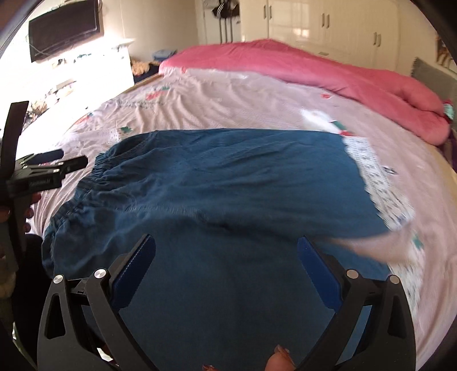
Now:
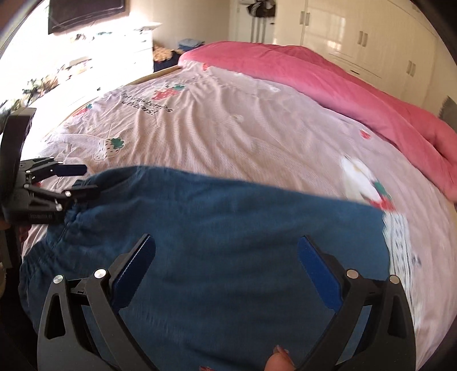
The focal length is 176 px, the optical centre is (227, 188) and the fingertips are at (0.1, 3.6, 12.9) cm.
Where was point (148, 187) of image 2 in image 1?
[159, 141]
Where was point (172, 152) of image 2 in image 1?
[172, 125]
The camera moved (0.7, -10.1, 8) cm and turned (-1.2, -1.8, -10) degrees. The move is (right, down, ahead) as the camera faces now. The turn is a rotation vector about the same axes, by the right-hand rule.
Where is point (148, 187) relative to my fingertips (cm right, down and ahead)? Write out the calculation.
In image 1: (159, 141)
Lens distortion: too large to triangulate
Depth ≈ 19.9 cm
Right of the camera ≈ -9.6 cm
Down from the camera ≈ 0.0 cm
Offset = (right, down, depth) - fingertips = (-9.6, 0.0, 19.9) - (0.1, 3.6, 12.9) = (-9.7, -3.6, 7.0) cm
Between the fingers? no
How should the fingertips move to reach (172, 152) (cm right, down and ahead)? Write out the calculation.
In image 1: (172, 125)
Lens distortion: too large to triangulate
Depth ≈ 26.8 cm
Right of the camera ≈ -8.7 cm
Down from the camera ≈ -5.7 cm
Offset = (right, down, depth) - fingertips = (-8.7, -5.7, 26.8) - (0.1, 3.6, 12.9) = (-8.8, -9.3, 13.9) cm
Between the fingers? no
